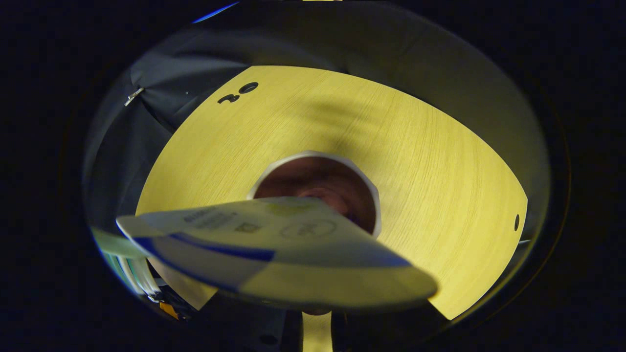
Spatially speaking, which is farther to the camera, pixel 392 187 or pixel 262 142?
pixel 262 142

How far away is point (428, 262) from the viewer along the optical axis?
5.95 inches

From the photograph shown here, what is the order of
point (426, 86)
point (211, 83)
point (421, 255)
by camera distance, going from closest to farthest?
point (421, 255) < point (426, 86) < point (211, 83)

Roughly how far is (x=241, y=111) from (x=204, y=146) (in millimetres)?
116

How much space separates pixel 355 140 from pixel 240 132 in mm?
205

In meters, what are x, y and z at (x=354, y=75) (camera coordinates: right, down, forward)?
(0.092, -0.268, 0.271)

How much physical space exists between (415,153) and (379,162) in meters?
0.070

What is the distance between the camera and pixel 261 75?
324mm

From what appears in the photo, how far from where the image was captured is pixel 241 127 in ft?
0.865

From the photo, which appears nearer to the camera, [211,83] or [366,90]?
[366,90]

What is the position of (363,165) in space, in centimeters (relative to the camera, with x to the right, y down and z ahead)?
(7.0, -2.3, 21.1)

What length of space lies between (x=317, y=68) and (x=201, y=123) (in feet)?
1.074

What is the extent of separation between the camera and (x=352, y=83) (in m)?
0.263

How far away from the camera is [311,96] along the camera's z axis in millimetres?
266

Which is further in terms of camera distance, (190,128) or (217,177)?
(190,128)

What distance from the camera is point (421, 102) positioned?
233mm

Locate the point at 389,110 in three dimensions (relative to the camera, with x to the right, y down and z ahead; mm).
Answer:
(136, -144, 235)

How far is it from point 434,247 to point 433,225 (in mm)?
39

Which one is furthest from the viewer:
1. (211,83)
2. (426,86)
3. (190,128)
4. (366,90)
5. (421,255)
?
(211,83)

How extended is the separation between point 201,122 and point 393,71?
445 mm

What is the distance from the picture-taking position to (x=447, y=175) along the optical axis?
0.614 ft

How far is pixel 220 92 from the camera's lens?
330 millimetres

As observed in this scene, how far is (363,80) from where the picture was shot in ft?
0.865
